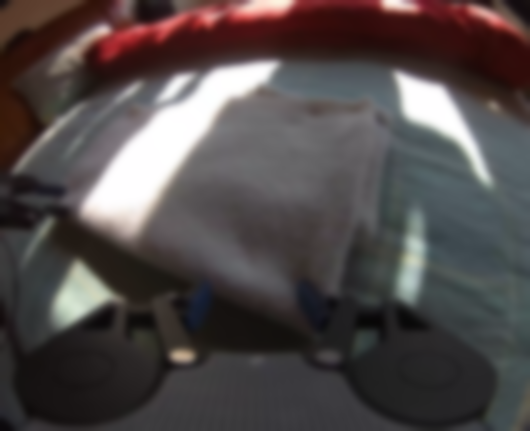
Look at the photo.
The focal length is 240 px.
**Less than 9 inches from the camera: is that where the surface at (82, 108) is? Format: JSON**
{"estimate": false}

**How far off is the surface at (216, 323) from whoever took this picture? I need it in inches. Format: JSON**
{"estimate_in": 6.4}

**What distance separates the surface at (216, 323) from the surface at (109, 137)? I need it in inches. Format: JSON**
{"estimate_in": 12.8}

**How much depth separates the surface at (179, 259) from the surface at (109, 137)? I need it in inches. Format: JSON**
{"estimate_in": 5.9}

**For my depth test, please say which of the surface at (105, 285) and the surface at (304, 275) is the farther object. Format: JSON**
{"estimate": "surface at (105, 285)"}

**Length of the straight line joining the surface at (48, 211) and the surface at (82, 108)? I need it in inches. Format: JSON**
{"estimate_in": 20.1}

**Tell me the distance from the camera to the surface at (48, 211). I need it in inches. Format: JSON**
{"estimate_in": 9.0}

